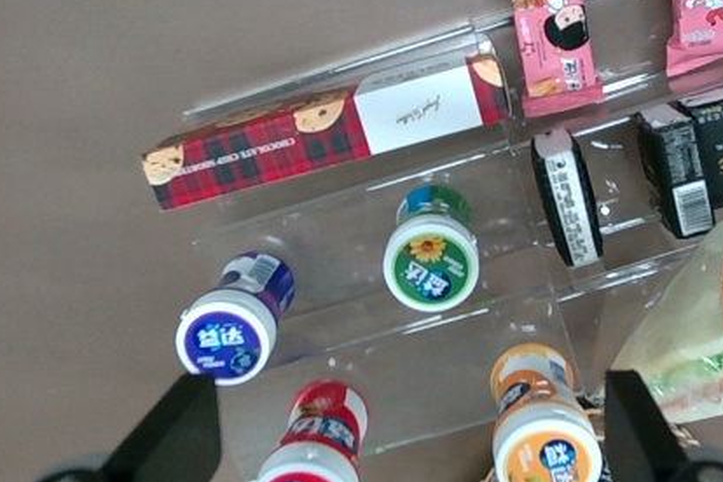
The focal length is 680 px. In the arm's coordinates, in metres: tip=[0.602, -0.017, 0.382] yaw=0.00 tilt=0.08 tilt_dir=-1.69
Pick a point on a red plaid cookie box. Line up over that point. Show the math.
Red plaid cookie box: at (430, 98)
Spot straight below the gripper: (450, 139)
Gap right in the image ≈ -0.012 m
Gap up in the image ≈ 0.026 m
Image right, in the arm's axes = (cos(yaw), sin(yaw)) = (cos(0.00), sin(0.00)) = (1.000, 0.000)
Image up, in the arm's axes = (-sin(yaw), cos(yaw)) = (0.000, 1.000)
Move = gap right * image right + gap up * image up = -0.012 * (1.000, 0.000) + 0.026 * (0.000, 1.000) = (-0.012, 0.026) m
Goal = tip + move = (0.602, -0.017) + (-0.012, 0.026) = (0.590, 0.009) m
Distance to move = sqrt((-0.012)^2 + 0.026^2) = 0.029 m
Lined up before the move (within 0.02 m)? 0.029 >= 0.02, so no
